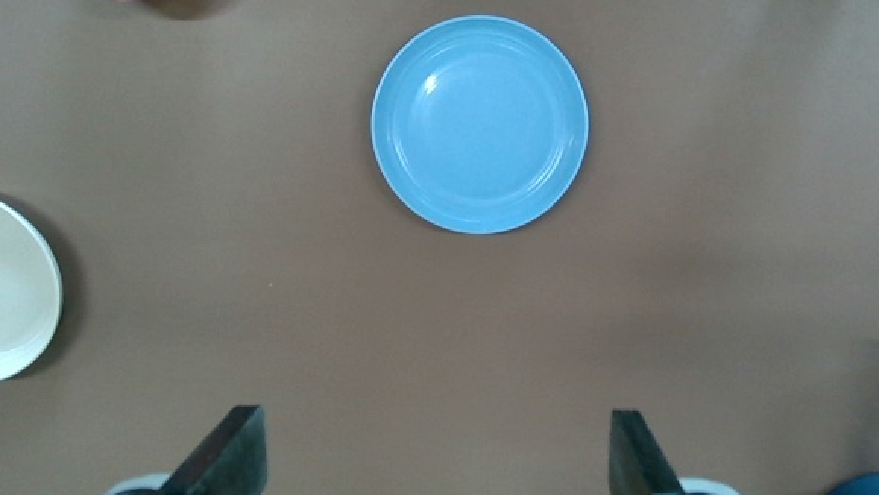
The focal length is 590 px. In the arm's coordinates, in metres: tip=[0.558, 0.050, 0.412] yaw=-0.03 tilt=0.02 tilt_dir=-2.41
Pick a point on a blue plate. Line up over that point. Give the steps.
Blue plate: pixel (480, 123)
Spot straight below the gripper: (473, 217)
Offset right in the picture ≈ 0.006 m
Offset up in the picture ≈ 0.089 m
Picture right, in the arm's axes = (cos(yaw), sin(yaw)) = (cos(-0.03), sin(-0.03)) = (1.000, -0.030)
Picture up, in the arm's axes = (-sin(yaw), cos(yaw)) = (0.030, 1.000)
Move = offset right × picture right + offset up × picture up = 0.006 × (1.000, -0.030) + 0.089 × (0.030, 1.000) = (0.009, 0.089) m
Target = tip + move = (0.558, 0.050) + (0.009, 0.089) = (0.567, 0.139) m
Length of the move = √(0.009² + 0.089²) = 0.089 m
Lined up before the move (within 0.02 m)? 0.089 ≥ 0.02, so no
